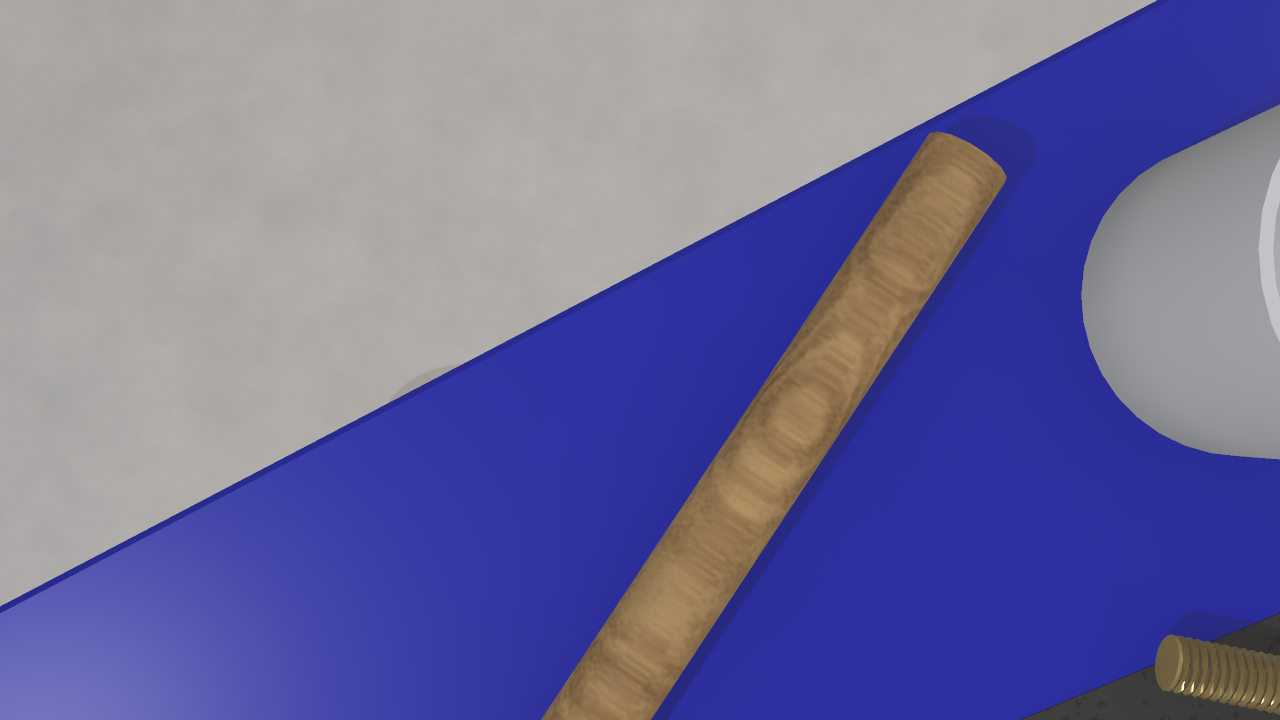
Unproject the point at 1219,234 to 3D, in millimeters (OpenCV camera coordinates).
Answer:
(128, -28, 283)

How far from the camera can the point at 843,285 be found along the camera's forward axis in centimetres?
34.8

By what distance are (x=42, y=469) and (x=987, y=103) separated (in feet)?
2.817

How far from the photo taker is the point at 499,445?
367mm

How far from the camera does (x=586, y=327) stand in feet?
1.209

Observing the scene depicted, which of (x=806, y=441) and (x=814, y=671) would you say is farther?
(x=814, y=671)

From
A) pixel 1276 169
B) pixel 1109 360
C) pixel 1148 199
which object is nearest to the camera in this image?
pixel 1276 169

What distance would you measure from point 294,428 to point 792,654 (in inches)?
27.86

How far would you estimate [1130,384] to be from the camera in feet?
1.157

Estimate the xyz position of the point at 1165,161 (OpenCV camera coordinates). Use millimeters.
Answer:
(146, -55, 358)

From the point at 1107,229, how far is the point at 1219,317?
0.079 meters

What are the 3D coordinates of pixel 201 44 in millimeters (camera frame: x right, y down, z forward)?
(-345, -249, 1011)

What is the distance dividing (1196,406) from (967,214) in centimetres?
7.6

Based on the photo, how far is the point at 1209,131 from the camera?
0.371 metres

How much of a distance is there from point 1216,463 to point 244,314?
2.609 feet

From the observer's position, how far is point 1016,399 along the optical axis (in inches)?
14.49

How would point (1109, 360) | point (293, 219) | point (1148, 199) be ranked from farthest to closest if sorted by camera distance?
point (293, 219), point (1109, 360), point (1148, 199)

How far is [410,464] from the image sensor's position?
14.45 inches

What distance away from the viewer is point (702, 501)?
13.58 inches

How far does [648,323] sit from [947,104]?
2.332 feet

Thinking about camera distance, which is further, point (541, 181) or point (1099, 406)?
point (541, 181)

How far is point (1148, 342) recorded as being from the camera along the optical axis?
32.7cm

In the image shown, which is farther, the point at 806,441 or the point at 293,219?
the point at 293,219
